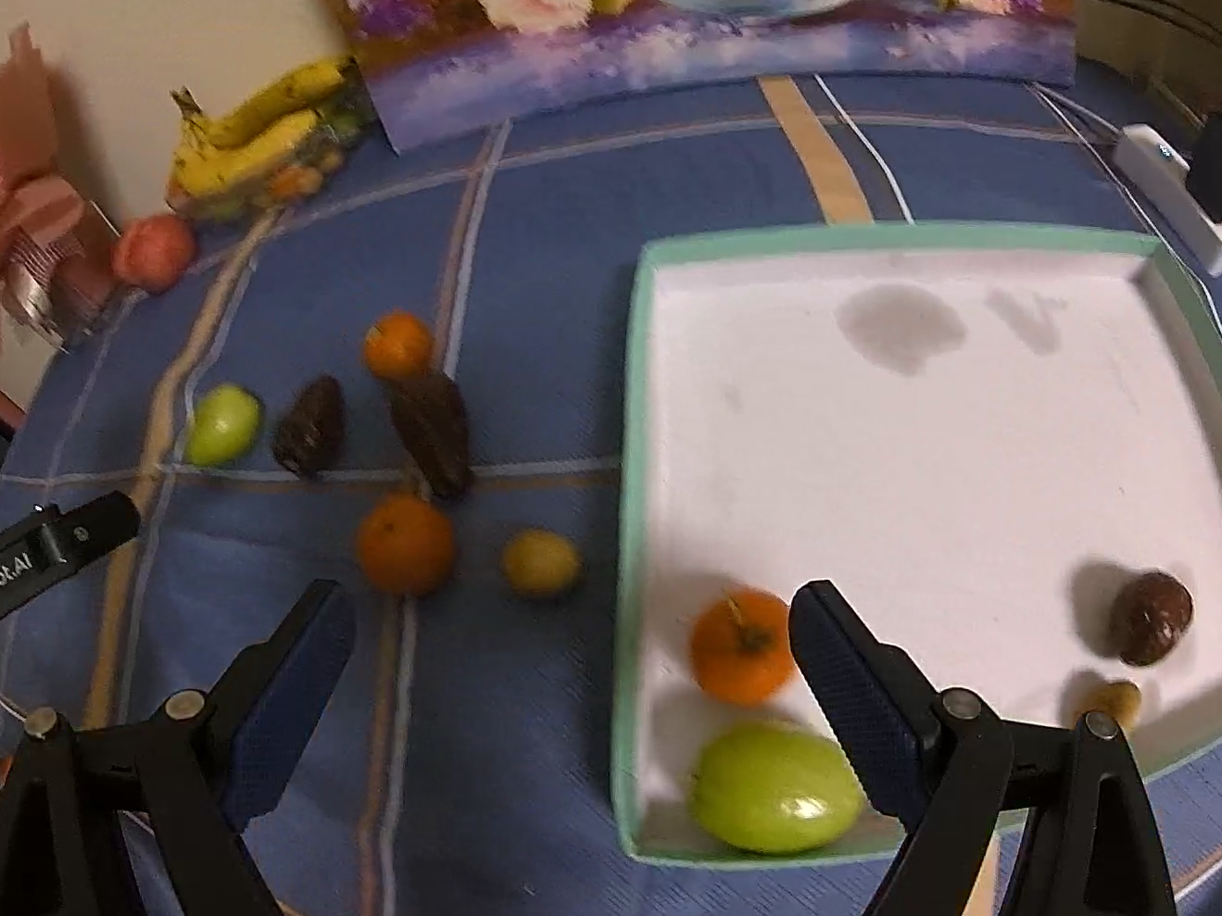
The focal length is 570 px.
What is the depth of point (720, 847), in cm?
12.8
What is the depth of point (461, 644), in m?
0.203
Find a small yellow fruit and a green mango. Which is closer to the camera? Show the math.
Small yellow fruit: at (539, 562), depth ≈ 19.1 cm
Green mango: at (775, 791), depth ≈ 11.9 cm
Depths: 11.9 < 19.1
Closer: green mango
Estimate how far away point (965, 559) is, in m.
0.161
